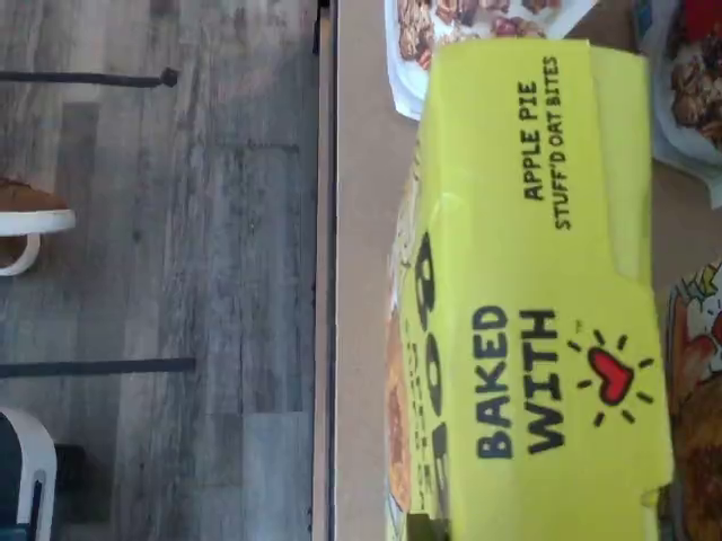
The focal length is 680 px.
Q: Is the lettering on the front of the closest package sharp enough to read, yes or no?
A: Yes
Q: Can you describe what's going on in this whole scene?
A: A bright yellow-green food package is seen up close over a tan surface, with other food packages around it. To the left is a grey wood-look floor with dark lines on it, and part of a brown shoe with a pale sole shows at the edge.
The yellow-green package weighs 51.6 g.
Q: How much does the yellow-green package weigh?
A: 51.6 g
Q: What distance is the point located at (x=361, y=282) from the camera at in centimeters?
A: approx. 29.1 centimeters
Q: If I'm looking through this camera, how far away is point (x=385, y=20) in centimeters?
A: approx. 31.3 centimeters
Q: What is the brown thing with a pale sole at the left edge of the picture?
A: It is part of a shoe.
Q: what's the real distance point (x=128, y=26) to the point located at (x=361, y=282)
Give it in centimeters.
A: approx. 98.1 centimeters
